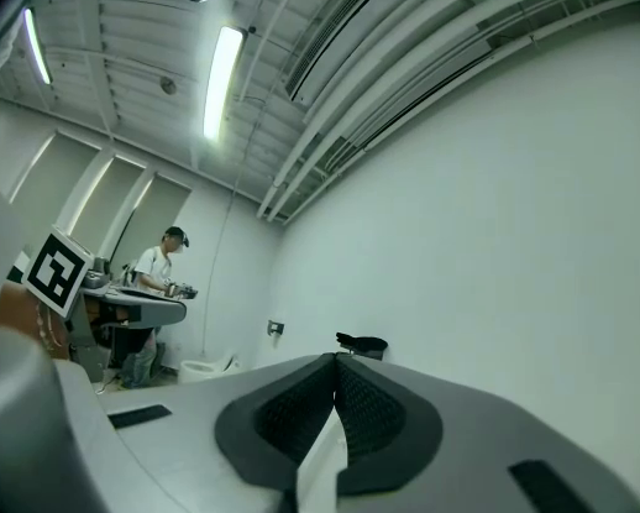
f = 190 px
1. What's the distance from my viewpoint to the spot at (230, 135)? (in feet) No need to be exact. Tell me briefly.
7 ft, roughly.
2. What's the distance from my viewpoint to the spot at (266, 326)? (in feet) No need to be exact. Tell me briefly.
7 ft, roughly.
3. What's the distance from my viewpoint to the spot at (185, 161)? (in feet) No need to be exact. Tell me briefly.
8 ft, roughly.
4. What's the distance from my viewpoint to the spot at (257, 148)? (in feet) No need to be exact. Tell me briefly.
7 ft, roughly.
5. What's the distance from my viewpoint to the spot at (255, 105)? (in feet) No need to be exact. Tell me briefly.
5 ft, roughly.
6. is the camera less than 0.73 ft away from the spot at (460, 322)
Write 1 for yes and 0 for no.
0
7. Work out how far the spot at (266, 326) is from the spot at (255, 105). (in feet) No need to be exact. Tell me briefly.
approx 8 ft
